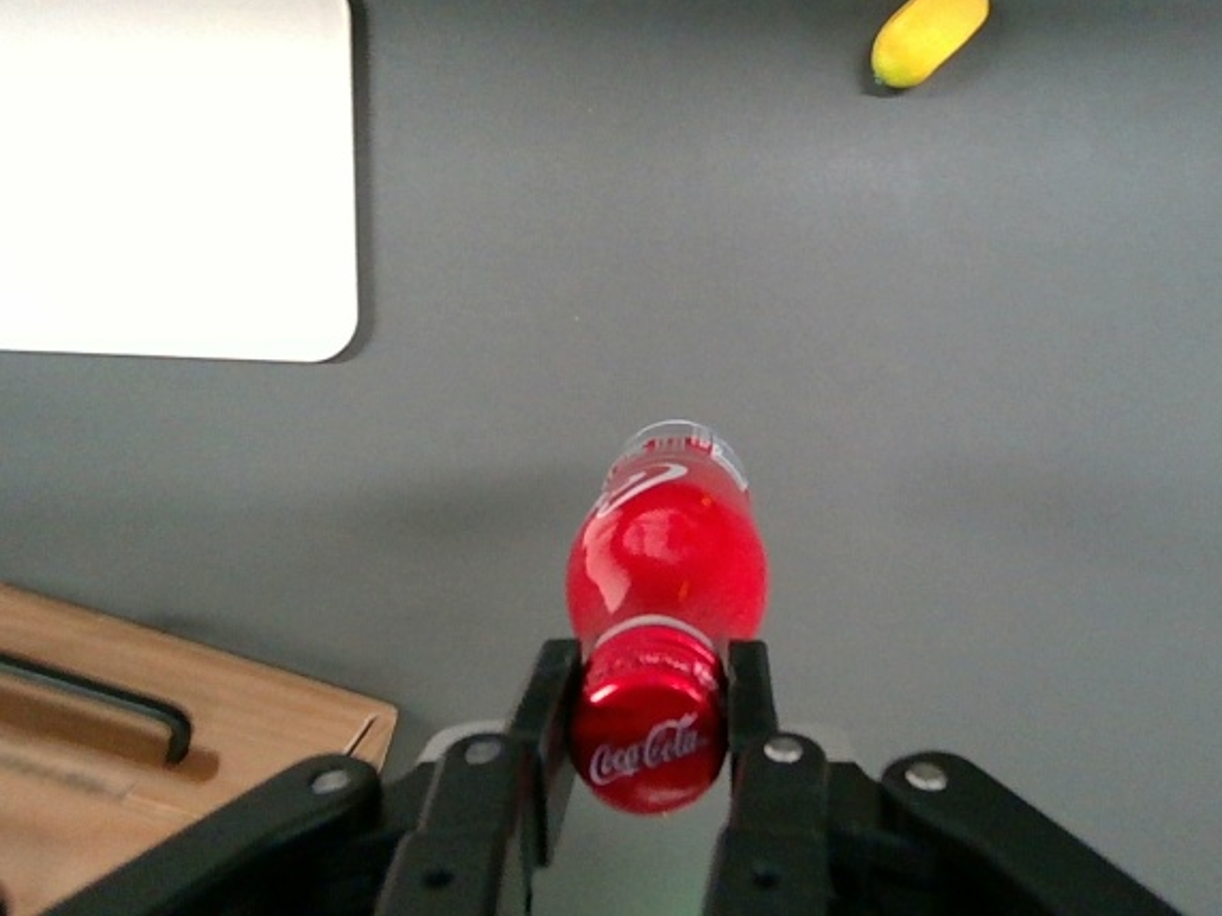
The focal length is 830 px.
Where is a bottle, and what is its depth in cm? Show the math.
Location: (668, 557)
Edge pixels: (570, 616), (760, 616)
Size in pixels = 760 - 570 = 190 px
Actual size: about 4.3 cm
Distance = focal length * actual size / size in pixels = 830 * 4.3 / 190 = 18.8 cm
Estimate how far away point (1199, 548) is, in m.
0.637
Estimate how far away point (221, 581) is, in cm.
61.1
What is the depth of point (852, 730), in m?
0.652
